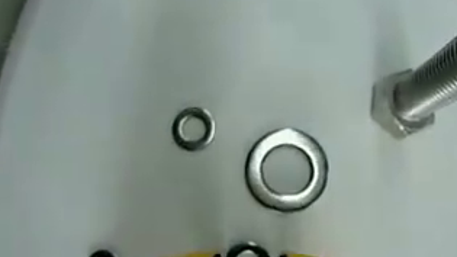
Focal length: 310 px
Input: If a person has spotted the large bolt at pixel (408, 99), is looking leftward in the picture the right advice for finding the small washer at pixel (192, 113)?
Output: Yes.
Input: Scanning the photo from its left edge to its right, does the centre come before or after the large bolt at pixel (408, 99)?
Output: Before.
